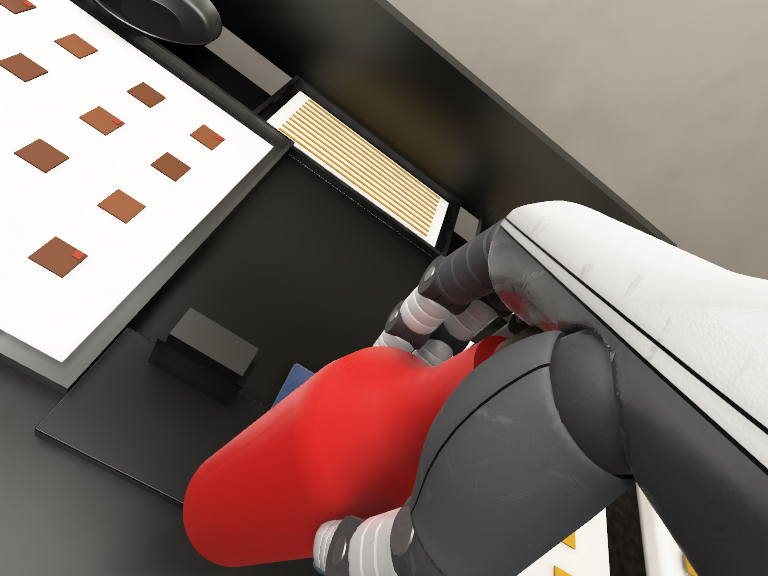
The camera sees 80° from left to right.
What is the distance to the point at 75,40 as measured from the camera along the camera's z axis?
0.85 m

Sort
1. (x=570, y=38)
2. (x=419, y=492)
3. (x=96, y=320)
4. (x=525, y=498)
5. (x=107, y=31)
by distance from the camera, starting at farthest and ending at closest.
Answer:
1. (x=570, y=38)
2. (x=107, y=31)
3. (x=96, y=320)
4. (x=419, y=492)
5. (x=525, y=498)

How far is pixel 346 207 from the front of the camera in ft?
3.42

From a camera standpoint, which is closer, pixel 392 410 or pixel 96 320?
pixel 392 410

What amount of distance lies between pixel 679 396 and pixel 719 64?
196.4 cm

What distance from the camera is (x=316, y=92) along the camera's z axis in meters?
1.17

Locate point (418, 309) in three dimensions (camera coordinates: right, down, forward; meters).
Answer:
(0.017, 0.011, 0.234)

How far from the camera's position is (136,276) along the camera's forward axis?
2.230 ft

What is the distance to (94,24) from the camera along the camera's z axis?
897mm

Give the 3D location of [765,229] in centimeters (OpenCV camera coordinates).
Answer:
(153.5, -23.5, 185.7)

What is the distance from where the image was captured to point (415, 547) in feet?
0.40

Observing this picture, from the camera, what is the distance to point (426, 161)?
1.25 m

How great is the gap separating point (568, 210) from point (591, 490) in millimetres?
83

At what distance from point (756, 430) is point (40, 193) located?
83.0 centimetres

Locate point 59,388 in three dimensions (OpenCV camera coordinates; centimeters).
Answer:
(-38.7, 12.0, 55.0)

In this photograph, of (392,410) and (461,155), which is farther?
(461,155)

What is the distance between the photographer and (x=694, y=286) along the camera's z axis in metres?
0.09

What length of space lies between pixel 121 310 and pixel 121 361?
0.08 meters

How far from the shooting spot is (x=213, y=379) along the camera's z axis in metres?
0.60

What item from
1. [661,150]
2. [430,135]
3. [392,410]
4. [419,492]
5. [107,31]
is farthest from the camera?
[661,150]

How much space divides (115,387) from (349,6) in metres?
0.93

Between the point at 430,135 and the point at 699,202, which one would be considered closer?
the point at 430,135

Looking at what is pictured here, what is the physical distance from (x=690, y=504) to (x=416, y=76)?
116.7 cm
